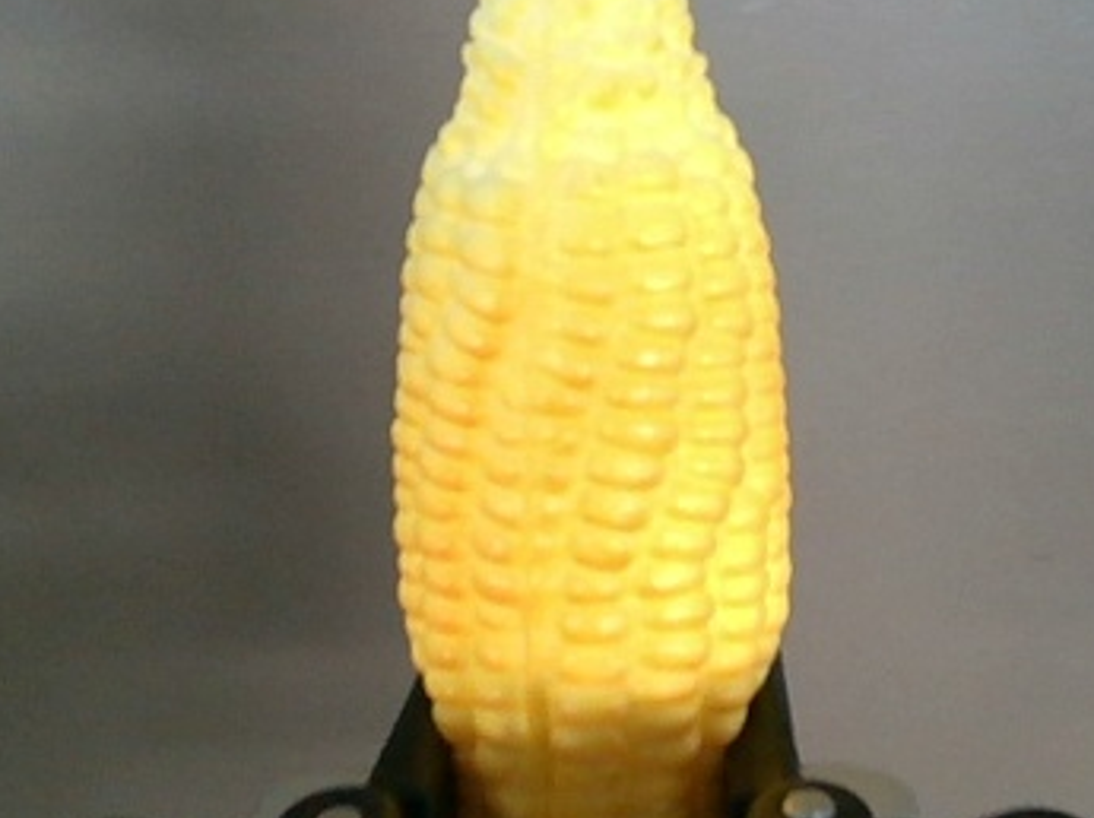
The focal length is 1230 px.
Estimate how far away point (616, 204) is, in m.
0.11
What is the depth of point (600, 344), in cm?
11.2
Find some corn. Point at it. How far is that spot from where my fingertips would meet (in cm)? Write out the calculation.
Where the fingertips would meet: at (605, 705), depth ≈ 16.4 cm
Corn: at (591, 372), depth ≈ 11.2 cm
Ahead = object depth − fingertip depth = 11.2 − 16.4 = -5.2 cm
Right of the fingertips ≈ 0.2 cm
Down from the fingertips ≈ -4.9 cm
Total distance = √(ahead² + right² + down²) = √((-5.2)² + 0.2² + (-4.9)²) = 7.1 cm
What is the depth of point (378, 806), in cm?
11.7
